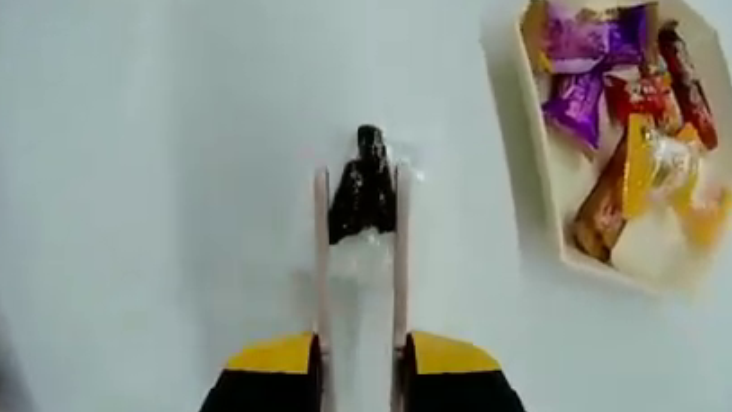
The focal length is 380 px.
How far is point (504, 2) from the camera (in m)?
0.20
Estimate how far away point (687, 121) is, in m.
0.18
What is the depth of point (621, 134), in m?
0.18
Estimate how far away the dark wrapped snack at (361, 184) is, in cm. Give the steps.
Real size ≈ 1.9 cm
Endpoints: (339, 184), (394, 184)
Size in pixels = 394 - 339 = 55 px
Depth = focal length × real size / size in pixels = 380 × 1.9 / 55 = 13.1 cm
